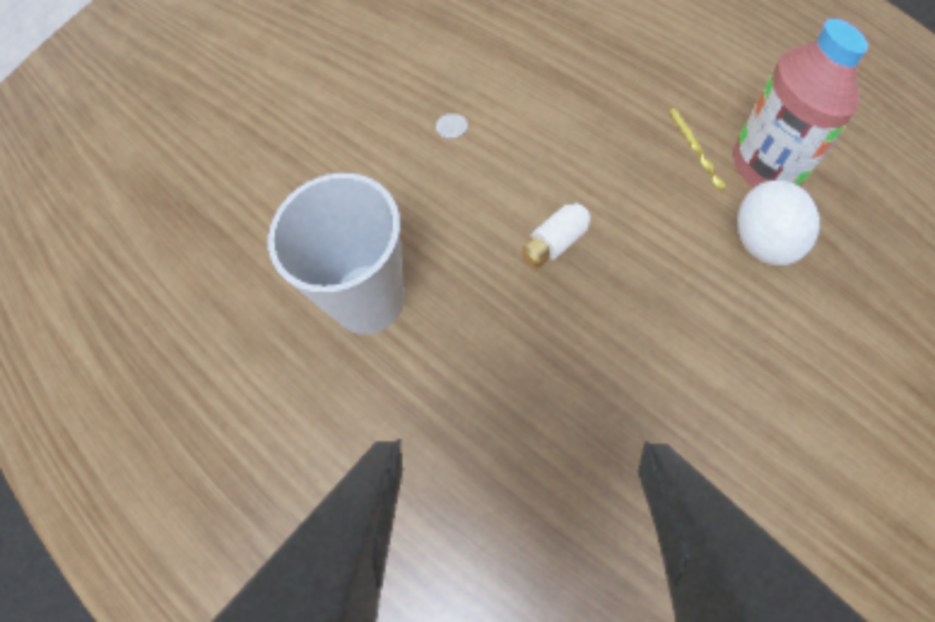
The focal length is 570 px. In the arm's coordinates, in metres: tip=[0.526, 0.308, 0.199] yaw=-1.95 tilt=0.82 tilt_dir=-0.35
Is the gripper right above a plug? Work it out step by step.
Plug: pixel (555, 235)
Going straight down, the gripper lands at: (506, 498)
Gap right in the picture ≈ 0.028 m
Gap up in the picture ≈ 0.157 m
Picture right, in the arm's axes = (cos(yaw), sin(yaw)) = (cos(-1.95), sin(-1.95)) = (-0.370, -0.929)
Picture up, in the arm's axes = (-sin(yaw), cos(yaw)) = (0.929, -0.370)
Move = gap right × picture right + gap up × picture up = 0.028 × (-0.370, -0.929) + 0.157 × (0.929, -0.370) = (0.135, -0.084) m
Goal = tip + move = (0.526, 0.308) + (0.135, -0.084) = (0.661, 0.224) m
Length of the move = √(0.135² + (-0.084)²) = 0.159 m
Lined up (within 0.02 m)? 0.159 ≥ 0.02, so no
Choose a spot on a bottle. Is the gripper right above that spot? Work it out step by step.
Bottle: pixel (801, 107)
Going straight down, the gripper lands at: (506, 498)
Gap right in the picture ≈ 0.183 m
Gap up in the picture ≈ 0.216 m
Picture right, in the arm's axes = (cos(yaw), sin(yaw)) = (cos(-1.95), sin(-1.95)) = (-0.370, -0.929)
Picture up, in the arm's axes = (-sin(yaw), cos(yaw)) = (0.929, -0.370)
Move = gap right × picture right + gap up × picture up = 0.183 × (-0.370, -0.929) + 0.216 × (0.929, -0.370) = (0.133, -0.250) m
Goal = tip + move = (0.526, 0.308) + (0.133, -0.250) = (0.659, 0.058) m
Length of the move = √(0.133² + (-0.250)²) = 0.283 m
Lined up (within 0.02 m)? 0.283 ≥ 0.02, so no
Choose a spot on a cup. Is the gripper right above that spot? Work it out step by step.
Cup: pixel (340, 247)
Going straight down, the gripper lands at: (506, 498)
Gap right in the picture ≈ -0.102 m
Gap up in the picture ≈ 0.142 m
Picture right, in the arm's axes = (cos(yaw), sin(yaw)) = (cos(-1.95), sin(-1.95)) = (-0.370, -0.929)
Picture up, in the arm's axes = (-sin(yaw), cos(yaw)) = (0.929, -0.370)
Move = gap right × picture right + gap up × picture up = -0.102 × (-0.370, -0.929) + 0.142 × (0.929, -0.370) = (0.170, 0.042) m
Goal = tip + move = (0.526, 0.308) + (0.170, 0.042) = (0.696, 0.350) m
Length of the move = √(0.170² + 0.042²) = 0.175 m
Lined up (within 0.02 m)? 0.175 ≥ 0.02, so no
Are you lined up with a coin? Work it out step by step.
Coin: pixel (451, 126)
Going straight down, the gripper lands at: (506, 498)
Gap right in the picture ≈ -0.042 m
Gap up in the picture ≈ 0.260 m
Picture right, in the arm's axes = (cos(yaw), sin(yaw)) = (cos(-1.95), sin(-1.95)) = (-0.370, -0.929)
Picture up, in the arm's axes = (-sin(yaw), cos(yaw)) = (0.929, -0.370)
Move = gap right × picture right + gap up × picture up = -0.042 × (-0.370, -0.929) + 0.260 × (0.929, -0.370) = (0.257, -0.057) m
Goal = tip + move = (0.526, 0.308) + (0.257, -0.057) = (0.783, 0.251) m
Length of the move = √(0.257² + (-0.057)²) = 0.263 m
Lined up (within 0.02 m)? 0.263 ≥ 0.02, so no
